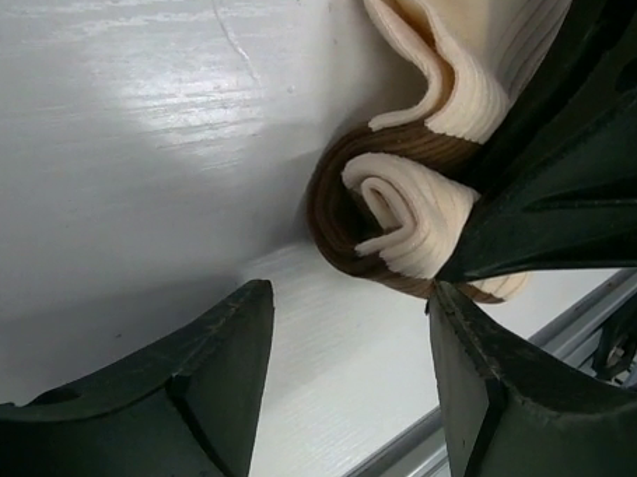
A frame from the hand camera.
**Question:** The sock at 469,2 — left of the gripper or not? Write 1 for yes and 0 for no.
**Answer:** 0

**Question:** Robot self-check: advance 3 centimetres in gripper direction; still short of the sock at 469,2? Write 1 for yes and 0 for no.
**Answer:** 1

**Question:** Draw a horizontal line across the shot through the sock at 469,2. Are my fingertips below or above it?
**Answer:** below

